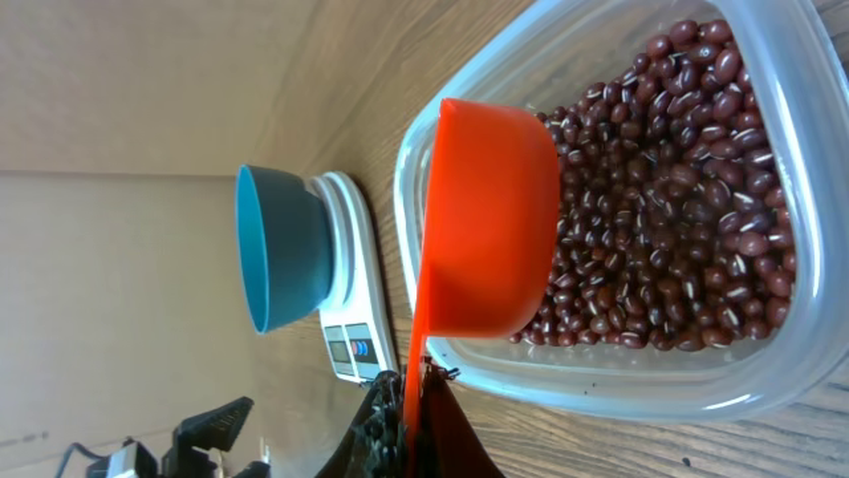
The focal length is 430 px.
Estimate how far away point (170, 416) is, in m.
1.040
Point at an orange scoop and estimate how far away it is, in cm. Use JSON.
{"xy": [494, 183], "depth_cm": 9.2}
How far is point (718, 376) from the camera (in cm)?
9.4
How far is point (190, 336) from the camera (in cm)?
107.6
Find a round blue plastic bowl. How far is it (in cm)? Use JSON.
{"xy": [281, 218], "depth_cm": 36.3}
